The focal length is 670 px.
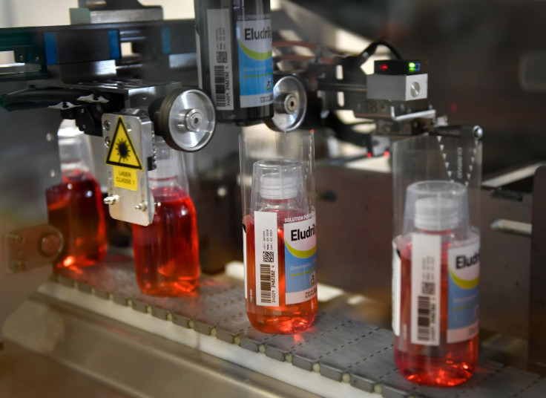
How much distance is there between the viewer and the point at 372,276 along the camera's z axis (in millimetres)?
1105

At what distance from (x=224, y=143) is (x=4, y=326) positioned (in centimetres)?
47

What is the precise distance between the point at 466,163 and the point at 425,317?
7.3 inches

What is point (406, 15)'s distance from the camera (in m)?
1.31

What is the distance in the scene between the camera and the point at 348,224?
1113mm

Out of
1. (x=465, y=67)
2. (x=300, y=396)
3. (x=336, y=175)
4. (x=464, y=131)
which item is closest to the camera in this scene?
(x=300, y=396)

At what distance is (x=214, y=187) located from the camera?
1177 millimetres

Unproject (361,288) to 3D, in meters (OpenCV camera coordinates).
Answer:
(0.15, 0.15, 1.13)

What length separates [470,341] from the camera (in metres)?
0.69

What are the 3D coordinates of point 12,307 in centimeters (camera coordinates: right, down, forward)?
(-41, 17, 106)

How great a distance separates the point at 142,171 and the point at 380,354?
342 mm

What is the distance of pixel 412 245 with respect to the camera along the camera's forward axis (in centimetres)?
66

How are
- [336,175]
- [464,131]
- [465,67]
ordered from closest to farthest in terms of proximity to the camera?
[464,131] < [336,175] < [465,67]

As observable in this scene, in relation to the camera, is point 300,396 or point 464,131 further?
point 464,131

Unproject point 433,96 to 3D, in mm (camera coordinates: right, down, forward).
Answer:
(313, -200, 1299)

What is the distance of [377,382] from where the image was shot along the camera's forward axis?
70cm

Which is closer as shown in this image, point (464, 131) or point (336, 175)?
point (464, 131)

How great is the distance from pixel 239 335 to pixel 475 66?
30.3 inches

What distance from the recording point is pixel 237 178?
1.20 metres

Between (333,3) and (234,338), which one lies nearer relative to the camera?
(234,338)

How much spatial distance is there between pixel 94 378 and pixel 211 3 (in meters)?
0.53

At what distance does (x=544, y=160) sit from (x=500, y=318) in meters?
0.42

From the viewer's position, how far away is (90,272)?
1.05 m
